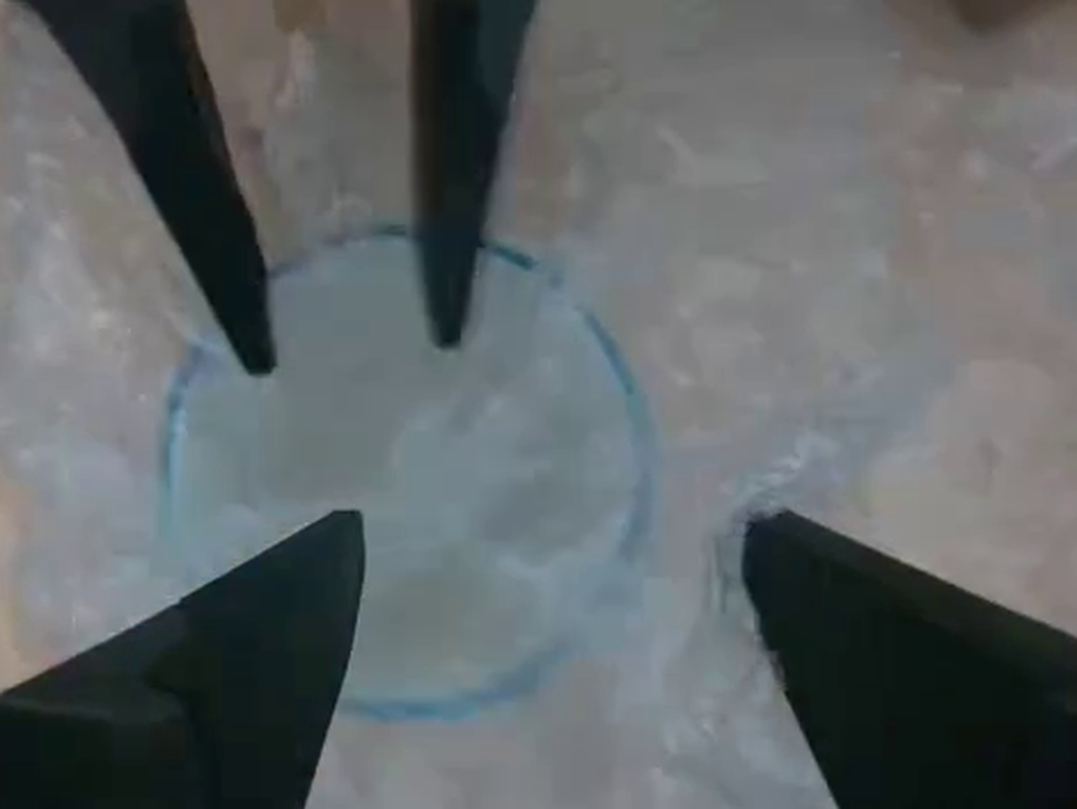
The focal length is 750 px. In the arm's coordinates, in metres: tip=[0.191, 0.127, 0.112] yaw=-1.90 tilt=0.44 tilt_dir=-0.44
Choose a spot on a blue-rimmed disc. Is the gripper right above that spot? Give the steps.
Blue-rimmed disc: pixel (475, 441)
Going straight down, the gripper lands at: (498, 497)
Error right in the image ≈ -0.007 m
Error up in the image ≈ 0.018 m
Image right, in the arm's axes = (cos(yaw), sin(yaw)) = (cos(-1.90), sin(-1.90)) = (-0.323, -0.946)
Image up, in the arm's axes = (-sin(yaw), cos(yaw)) = (0.946, -0.323)
Move = error right × image right + error up × image up = -0.007 × (-0.323, -0.946) + 0.018 × (0.946, -0.323) = (0.019, 0.001) m
New position = tip + move = (0.191, 0.127) + (0.019, 0.001) = (0.210, 0.128) m
Length of the move = √(0.019² + 0.001²) = 0.019 m
Lined up (within 0.02 m)? 0.019 < 0.02, so yes
